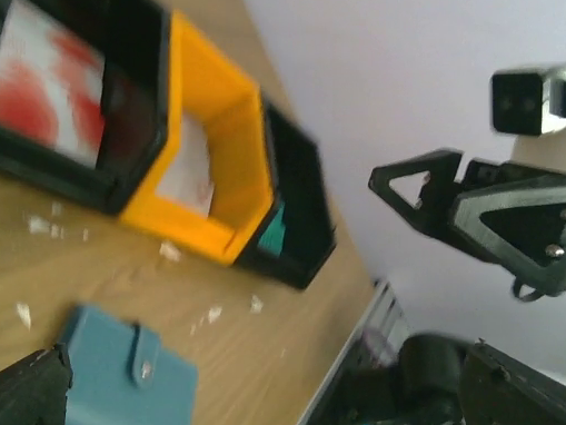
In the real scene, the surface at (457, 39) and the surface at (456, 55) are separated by 0.9 inches, point to point.
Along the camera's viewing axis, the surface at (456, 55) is 26.2 inches out.
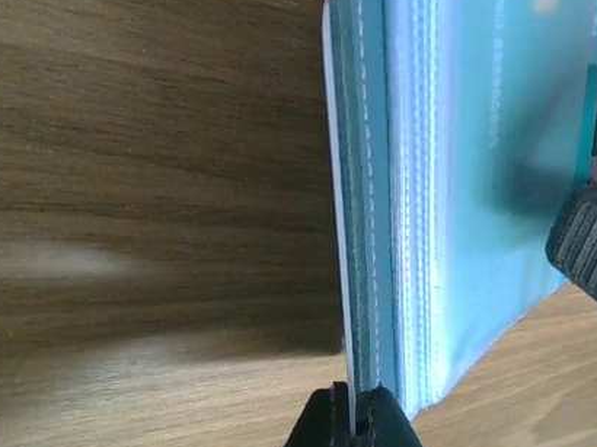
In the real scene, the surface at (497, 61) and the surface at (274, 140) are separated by 1.7 inches, point to point.
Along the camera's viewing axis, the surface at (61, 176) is 3.6 inches out.
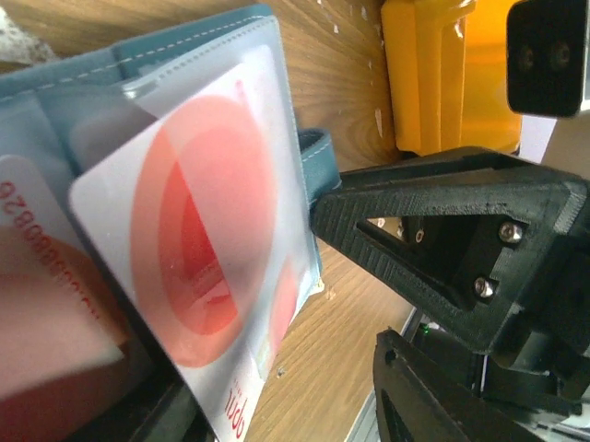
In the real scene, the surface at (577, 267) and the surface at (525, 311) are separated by 0.8 inches, point to point.
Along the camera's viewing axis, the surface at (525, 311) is 4.7 inches out.
